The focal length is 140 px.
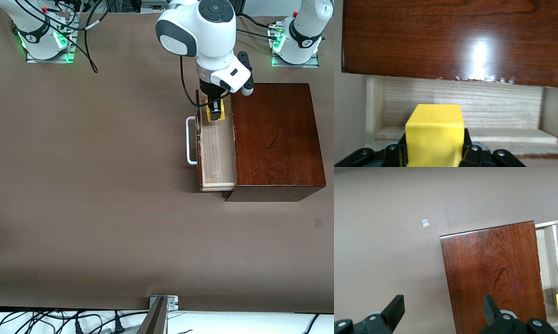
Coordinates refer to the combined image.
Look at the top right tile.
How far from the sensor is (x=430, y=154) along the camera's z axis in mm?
122

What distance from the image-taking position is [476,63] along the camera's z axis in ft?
0.557

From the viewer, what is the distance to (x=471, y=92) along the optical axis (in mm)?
259

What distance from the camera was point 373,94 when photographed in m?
0.202

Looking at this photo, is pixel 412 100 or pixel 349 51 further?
pixel 412 100

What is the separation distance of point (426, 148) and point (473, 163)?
46mm

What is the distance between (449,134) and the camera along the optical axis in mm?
117

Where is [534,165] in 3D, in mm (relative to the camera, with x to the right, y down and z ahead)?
(140, 130, 220)

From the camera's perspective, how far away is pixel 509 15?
170mm

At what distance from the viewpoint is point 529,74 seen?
0.175 meters

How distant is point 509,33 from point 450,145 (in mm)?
145

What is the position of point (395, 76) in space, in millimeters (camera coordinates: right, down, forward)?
(-58, -8, 164)

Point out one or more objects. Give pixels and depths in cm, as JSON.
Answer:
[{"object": "yellow block", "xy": [434, 137], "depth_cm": 11.8}]

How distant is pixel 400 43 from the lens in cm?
16.4

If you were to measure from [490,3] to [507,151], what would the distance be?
15.9 cm

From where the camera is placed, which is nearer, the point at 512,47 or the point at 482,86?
the point at 512,47

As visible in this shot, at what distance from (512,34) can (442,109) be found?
0.123 m
